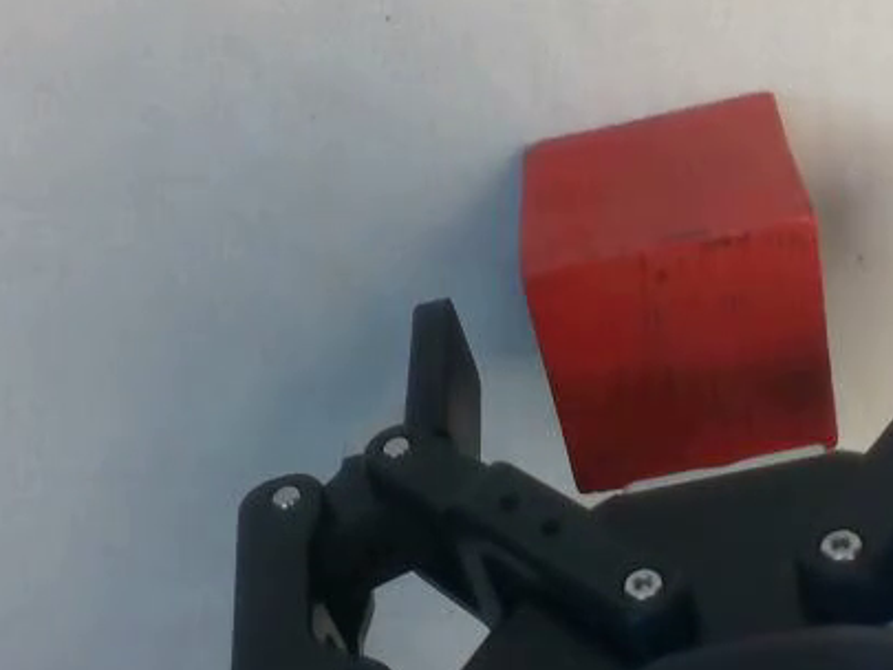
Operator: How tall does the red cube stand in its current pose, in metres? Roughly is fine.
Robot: 0.05 meters.
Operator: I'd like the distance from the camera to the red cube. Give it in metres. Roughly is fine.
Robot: 0.22 meters.
